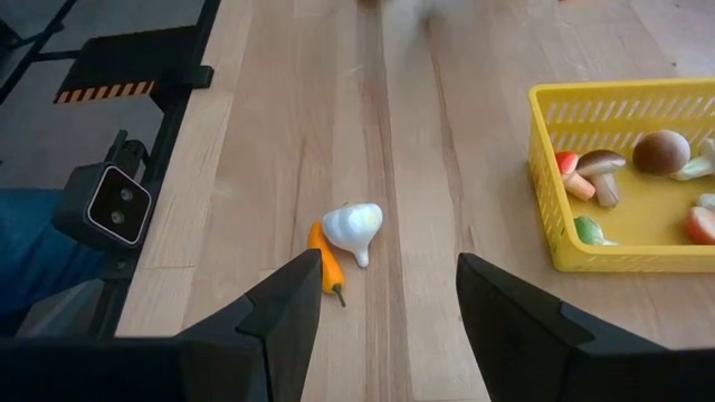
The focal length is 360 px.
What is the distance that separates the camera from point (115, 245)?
9.39 inches

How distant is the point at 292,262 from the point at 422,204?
0.172 metres

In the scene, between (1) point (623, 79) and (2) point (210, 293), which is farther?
(1) point (623, 79)

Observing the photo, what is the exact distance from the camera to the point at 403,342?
0.209 metres

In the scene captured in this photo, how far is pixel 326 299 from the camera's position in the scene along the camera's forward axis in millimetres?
227

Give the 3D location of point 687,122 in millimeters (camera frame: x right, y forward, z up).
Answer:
(212, 233, 53)

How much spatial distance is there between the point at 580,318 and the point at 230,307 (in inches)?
2.59

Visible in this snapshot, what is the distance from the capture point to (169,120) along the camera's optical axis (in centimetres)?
32.4

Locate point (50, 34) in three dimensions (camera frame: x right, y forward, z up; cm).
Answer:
(-165.6, 193.5, 91.3)

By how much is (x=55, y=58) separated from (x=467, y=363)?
2.405 meters

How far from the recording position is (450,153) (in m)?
0.274

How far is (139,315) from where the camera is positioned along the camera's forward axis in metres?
0.234

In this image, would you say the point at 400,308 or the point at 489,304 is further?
the point at 400,308

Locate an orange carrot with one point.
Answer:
[326,268]

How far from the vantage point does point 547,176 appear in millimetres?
201

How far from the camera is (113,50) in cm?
179.1

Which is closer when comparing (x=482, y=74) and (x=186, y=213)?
(x=186, y=213)

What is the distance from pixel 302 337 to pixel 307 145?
227mm

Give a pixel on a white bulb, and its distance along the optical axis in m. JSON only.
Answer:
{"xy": [354, 227], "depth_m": 0.215}
